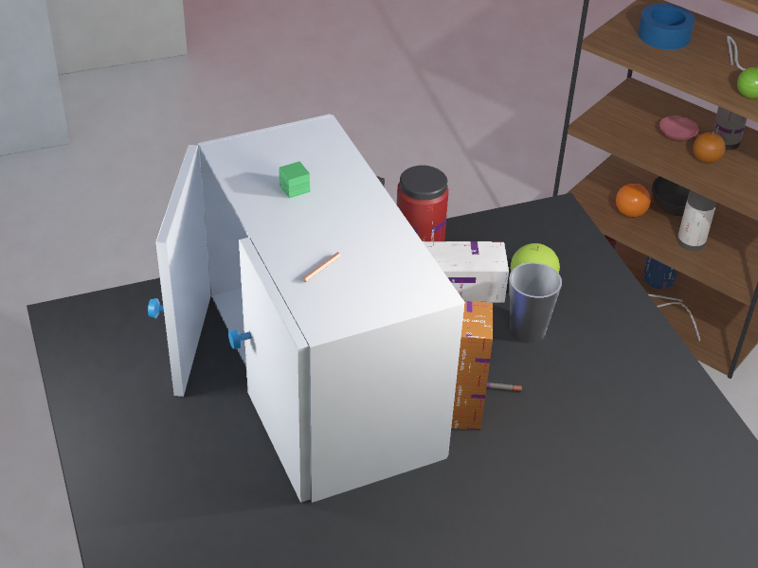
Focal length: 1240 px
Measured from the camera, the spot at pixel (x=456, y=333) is 157 cm away.
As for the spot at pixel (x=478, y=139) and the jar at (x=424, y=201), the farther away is the spot at pixel (x=478, y=139).
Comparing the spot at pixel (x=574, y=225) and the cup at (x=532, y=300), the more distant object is the spot at pixel (x=574, y=225).
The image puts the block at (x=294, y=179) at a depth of 166 cm.
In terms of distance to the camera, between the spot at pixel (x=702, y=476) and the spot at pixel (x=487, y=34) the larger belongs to the spot at pixel (x=487, y=34).
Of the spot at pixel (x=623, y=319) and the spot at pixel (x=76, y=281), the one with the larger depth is the spot at pixel (x=76, y=281).
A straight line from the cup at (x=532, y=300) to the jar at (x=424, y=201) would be 26 cm long.
